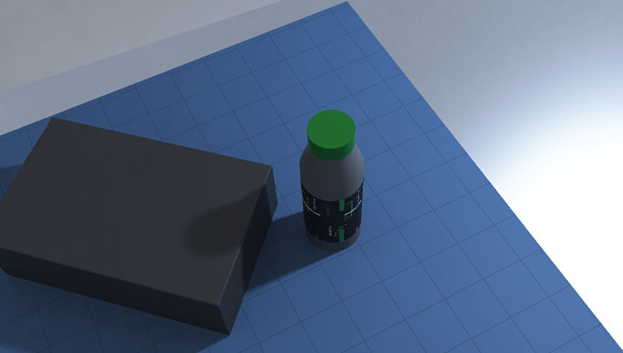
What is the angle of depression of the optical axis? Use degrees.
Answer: Roughly 57°
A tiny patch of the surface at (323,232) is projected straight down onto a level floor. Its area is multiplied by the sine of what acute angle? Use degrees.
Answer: Roughly 0°
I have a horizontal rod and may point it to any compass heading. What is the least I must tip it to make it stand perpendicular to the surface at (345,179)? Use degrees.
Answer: Roughly 19°
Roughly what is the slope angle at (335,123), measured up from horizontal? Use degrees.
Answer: Roughly 0°
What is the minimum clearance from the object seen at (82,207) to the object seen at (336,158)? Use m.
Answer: Roughly 0.025 m
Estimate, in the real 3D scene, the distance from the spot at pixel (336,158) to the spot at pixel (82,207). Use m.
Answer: Roughly 0.187 m
